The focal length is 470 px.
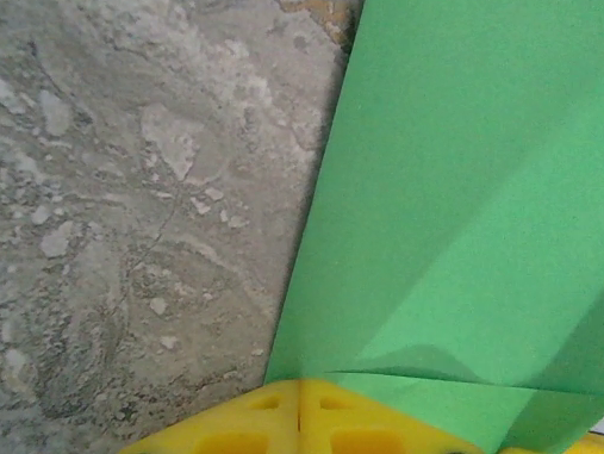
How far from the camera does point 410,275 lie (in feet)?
0.33

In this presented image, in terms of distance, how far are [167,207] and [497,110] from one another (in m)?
0.07

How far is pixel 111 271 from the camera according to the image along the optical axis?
0.07m

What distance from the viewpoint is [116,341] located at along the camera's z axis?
0.234 feet

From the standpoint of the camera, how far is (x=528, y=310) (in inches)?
4.98

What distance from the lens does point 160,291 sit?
0.07 meters

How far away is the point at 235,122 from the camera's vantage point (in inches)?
2.87

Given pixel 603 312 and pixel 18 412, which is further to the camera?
pixel 603 312

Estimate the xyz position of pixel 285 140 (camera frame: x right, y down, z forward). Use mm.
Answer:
(-3, -15, 78)

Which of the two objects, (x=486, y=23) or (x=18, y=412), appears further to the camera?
(x=486, y=23)

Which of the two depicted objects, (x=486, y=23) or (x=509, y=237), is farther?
(x=509, y=237)

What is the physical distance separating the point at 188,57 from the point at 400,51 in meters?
0.04

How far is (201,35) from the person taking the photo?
0.07 meters

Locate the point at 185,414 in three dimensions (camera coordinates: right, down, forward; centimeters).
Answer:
(-2.1, 3.3, 8.1)

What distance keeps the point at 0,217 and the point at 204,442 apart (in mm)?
43

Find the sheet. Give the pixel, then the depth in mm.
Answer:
(474, 182), 104 mm

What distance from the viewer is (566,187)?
121 millimetres

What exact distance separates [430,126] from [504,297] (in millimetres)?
53
